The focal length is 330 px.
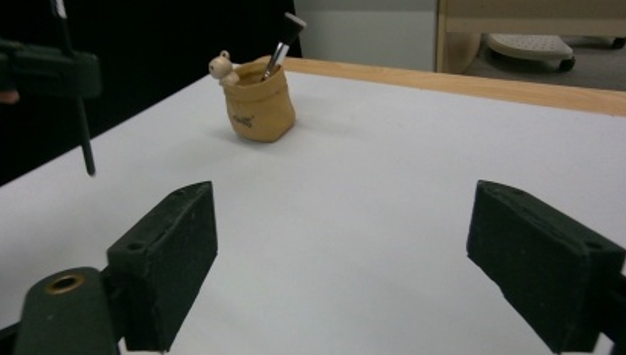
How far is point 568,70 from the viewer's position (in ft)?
5.082

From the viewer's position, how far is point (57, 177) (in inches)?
17.22

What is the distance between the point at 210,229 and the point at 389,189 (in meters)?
0.238

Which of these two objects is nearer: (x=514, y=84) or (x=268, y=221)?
(x=268, y=221)

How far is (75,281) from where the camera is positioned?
0.205 ft

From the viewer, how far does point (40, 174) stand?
45.4cm

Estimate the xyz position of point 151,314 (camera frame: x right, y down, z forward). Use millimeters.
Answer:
(-32, 27, 65)

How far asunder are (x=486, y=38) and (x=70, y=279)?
2195mm

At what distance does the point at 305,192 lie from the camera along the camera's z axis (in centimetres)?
32.5

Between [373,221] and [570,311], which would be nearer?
[570,311]

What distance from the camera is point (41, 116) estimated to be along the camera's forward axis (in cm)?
99.2

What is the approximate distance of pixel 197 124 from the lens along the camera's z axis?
0.485 metres

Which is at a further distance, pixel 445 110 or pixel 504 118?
pixel 445 110

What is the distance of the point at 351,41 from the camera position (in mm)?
1633

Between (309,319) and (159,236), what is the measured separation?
0.593 ft

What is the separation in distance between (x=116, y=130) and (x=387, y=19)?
1.304 metres

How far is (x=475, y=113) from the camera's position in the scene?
37.7 cm

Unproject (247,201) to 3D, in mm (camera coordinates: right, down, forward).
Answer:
(-65, 24, 330)

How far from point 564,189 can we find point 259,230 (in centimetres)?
25.8

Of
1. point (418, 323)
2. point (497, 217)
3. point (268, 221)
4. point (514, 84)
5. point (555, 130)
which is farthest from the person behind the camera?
point (514, 84)

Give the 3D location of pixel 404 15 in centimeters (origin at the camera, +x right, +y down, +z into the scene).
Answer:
(39.3, -69.4, 141.9)

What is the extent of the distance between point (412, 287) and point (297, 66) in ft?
1.685

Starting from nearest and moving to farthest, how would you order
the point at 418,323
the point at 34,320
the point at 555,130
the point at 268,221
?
the point at 34,320
the point at 418,323
the point at 268,221
the point at 555,130
